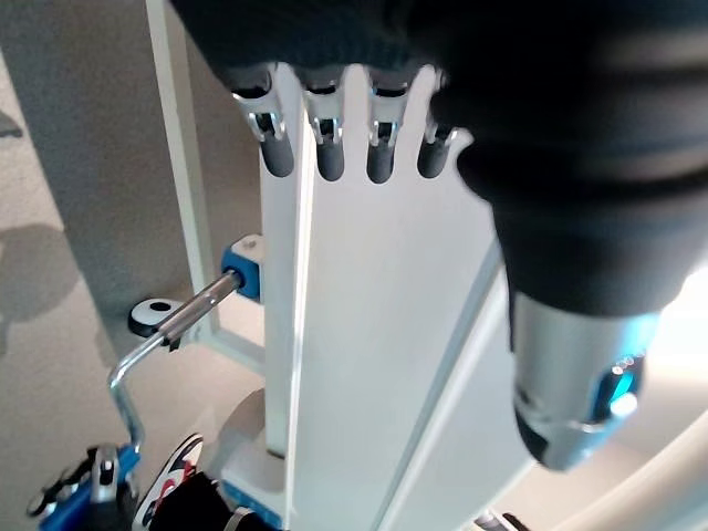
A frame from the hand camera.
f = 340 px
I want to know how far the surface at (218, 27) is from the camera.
That's 67 mm.

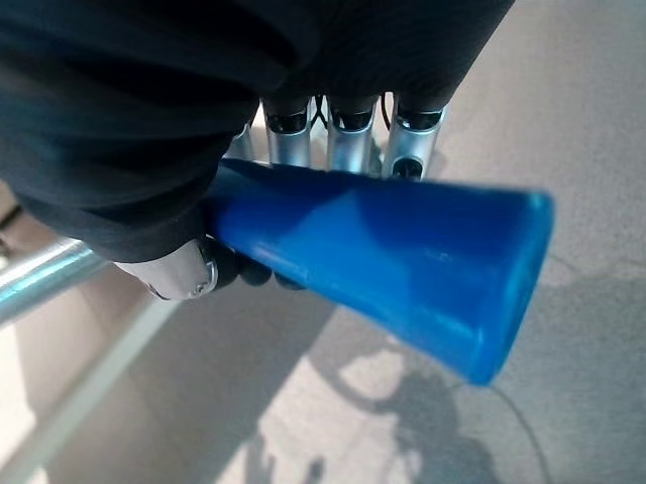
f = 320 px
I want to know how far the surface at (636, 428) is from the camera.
That's 291 mm.

